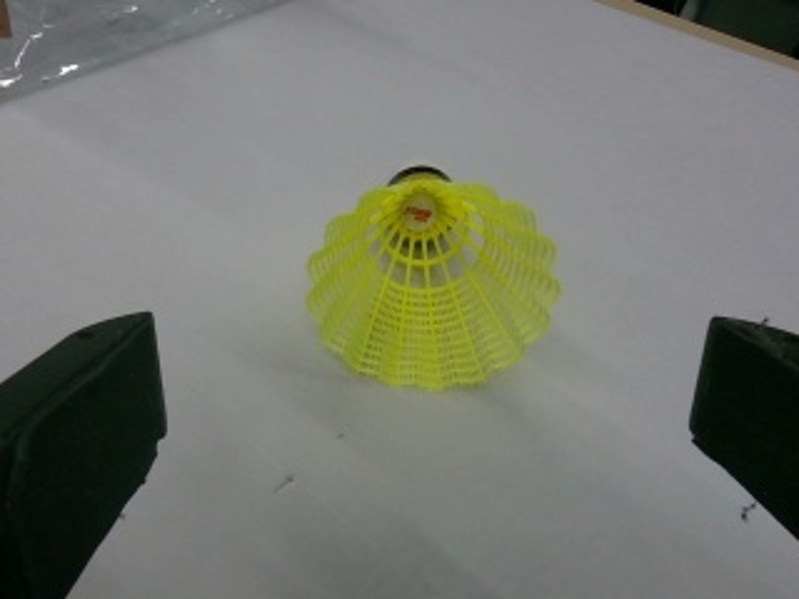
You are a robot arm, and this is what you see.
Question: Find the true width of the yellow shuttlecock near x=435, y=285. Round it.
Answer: roughly 6 centimeters

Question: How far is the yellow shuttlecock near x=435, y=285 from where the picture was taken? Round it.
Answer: roughly 18 centimeters

